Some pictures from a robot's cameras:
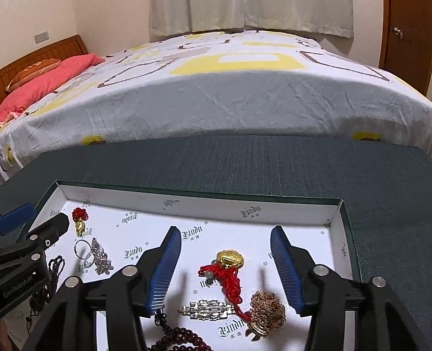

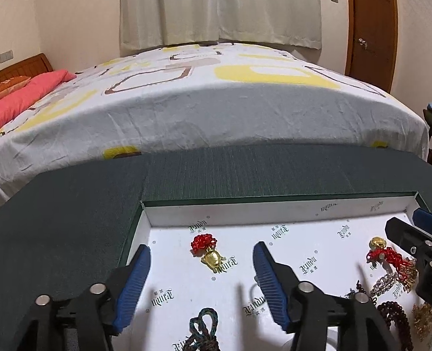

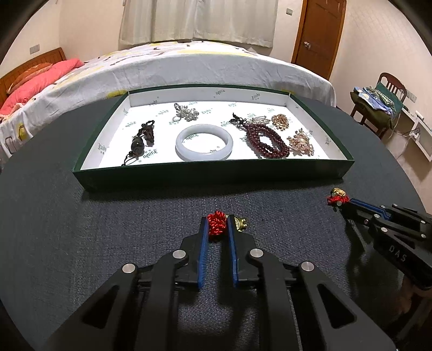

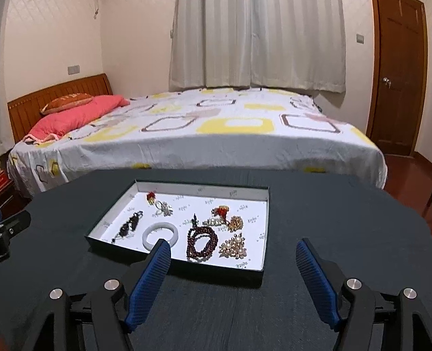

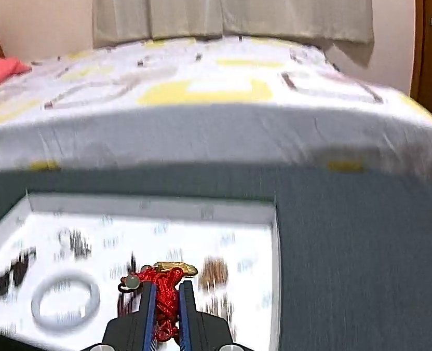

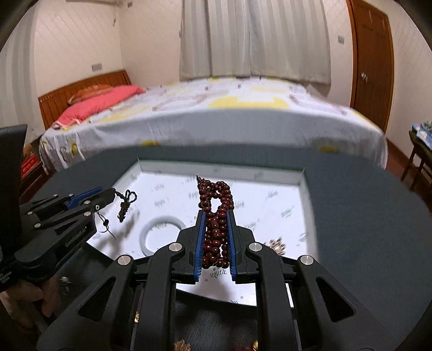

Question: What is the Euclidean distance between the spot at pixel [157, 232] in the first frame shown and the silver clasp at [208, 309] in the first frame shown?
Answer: 3.4 inches.

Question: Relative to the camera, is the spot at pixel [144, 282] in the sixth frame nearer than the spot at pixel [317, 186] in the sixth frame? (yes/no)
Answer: Yes.

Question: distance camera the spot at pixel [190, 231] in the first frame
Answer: 7.1 inches.

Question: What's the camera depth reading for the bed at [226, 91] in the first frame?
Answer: 12.6 inches.

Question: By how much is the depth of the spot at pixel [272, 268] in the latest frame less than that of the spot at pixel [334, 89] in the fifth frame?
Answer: 22.9 inches.

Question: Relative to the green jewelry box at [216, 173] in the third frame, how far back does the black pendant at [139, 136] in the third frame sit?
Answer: 1.7 inches.

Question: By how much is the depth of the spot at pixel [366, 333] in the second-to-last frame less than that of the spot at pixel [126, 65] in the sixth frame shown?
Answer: 56.0 inches.

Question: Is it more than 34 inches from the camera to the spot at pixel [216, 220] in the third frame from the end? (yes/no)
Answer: No.

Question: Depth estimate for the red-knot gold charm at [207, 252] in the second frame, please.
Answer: 6.4 inches.

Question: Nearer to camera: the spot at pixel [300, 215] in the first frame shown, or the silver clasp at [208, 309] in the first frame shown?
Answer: The silver clasp at [208, 309] in the first frame shown.

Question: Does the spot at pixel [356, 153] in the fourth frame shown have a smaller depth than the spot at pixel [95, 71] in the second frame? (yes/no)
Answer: Yes.

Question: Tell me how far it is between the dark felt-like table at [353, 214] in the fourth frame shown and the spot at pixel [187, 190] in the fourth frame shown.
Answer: 14.7 inches.

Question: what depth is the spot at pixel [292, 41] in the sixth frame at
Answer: 44.8 inches.

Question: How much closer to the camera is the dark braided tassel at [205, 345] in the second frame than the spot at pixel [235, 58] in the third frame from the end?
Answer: 62.3 inches.

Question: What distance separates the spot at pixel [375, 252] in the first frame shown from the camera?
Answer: 5.5 inches.

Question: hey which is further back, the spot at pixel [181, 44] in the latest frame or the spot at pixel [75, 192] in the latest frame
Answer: The spot at pixel [181, 44] in the latest frame.

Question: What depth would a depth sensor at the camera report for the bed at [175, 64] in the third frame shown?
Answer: 15.0 inches.

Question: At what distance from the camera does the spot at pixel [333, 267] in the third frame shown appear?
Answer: 4.4 inches.

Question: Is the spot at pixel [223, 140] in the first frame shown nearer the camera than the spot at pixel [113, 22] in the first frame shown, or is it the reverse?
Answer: The spot at pixel [223, 140] in the first frame shown.

